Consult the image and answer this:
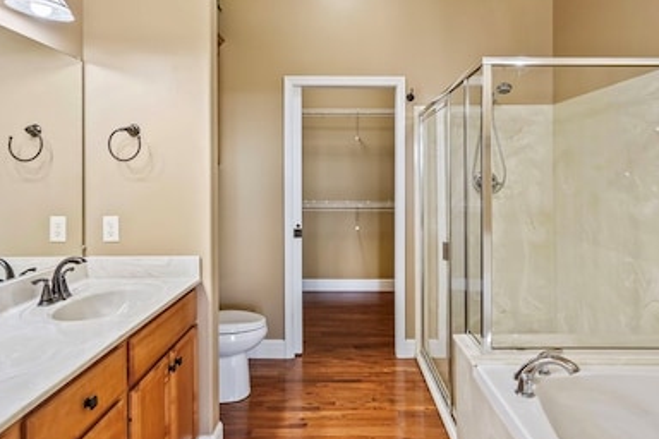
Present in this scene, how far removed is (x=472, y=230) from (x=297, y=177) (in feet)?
4.58

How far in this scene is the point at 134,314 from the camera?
1.50 meters

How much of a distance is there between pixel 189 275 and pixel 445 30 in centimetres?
237

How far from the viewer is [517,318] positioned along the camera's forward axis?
2.20 metres

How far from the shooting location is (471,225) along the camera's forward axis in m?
2.19

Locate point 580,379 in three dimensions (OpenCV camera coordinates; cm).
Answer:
(89, 56, 153)

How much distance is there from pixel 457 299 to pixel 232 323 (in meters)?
1.30

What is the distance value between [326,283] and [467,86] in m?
3.39

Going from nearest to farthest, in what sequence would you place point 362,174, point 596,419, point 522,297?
point 596,419, point 522,297, point 362,174

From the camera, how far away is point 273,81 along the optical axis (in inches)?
122

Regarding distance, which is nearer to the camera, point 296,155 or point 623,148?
point 623,148

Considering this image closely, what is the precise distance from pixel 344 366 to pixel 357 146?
2.64m

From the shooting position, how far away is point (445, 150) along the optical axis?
2611 mm

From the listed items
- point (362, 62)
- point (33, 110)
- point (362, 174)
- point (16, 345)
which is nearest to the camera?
point (16, 345)

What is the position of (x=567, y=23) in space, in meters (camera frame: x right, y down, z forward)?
(1.60, -1.32, 2.80)

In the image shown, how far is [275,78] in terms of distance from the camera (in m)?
3.10

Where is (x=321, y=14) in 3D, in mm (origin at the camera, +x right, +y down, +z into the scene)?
(-42, -1454, 3060)

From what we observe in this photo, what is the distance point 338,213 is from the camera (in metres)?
5.09

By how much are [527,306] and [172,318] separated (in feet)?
5.87

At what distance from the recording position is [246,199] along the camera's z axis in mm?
3151

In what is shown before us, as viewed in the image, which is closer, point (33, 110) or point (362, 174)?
point (33, 110)

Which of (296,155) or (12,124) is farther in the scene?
(296,155)

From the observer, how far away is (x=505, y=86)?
213 cm
